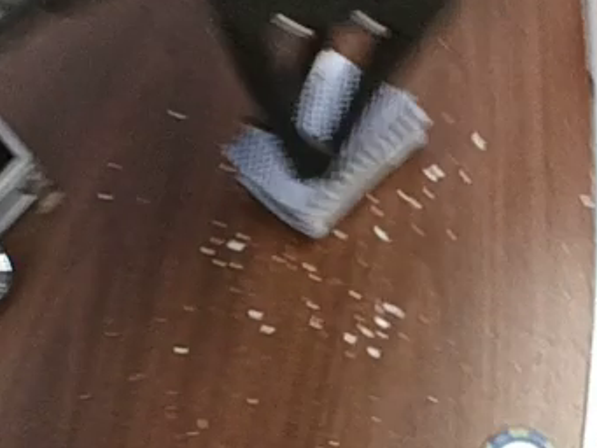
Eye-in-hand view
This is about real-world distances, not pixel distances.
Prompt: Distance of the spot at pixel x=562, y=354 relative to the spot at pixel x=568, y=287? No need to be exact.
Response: 4 centimetres

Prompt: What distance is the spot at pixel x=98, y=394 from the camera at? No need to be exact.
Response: 28 centimetres

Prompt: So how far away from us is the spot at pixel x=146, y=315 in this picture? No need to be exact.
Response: 30 centimetres

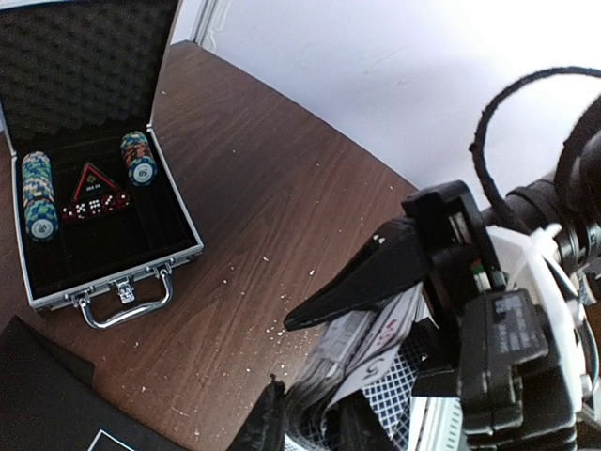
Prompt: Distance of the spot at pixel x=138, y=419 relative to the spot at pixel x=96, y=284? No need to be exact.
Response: 14 centimetres

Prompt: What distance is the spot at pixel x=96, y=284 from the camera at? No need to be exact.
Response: 26 centimetres

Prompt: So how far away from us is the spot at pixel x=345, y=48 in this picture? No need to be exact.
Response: 60 centimetres

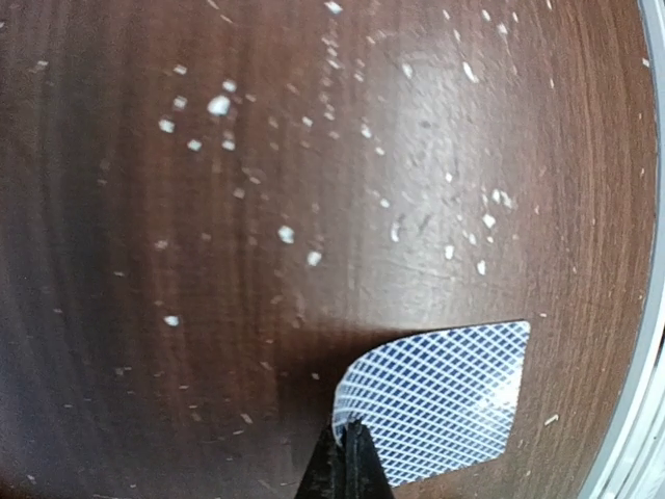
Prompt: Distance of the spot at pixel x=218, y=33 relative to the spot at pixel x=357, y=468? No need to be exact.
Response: 12 centimetres

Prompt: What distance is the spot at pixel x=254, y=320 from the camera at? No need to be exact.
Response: 10 centimetres

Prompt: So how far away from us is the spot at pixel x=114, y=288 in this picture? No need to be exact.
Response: 9 centimetres

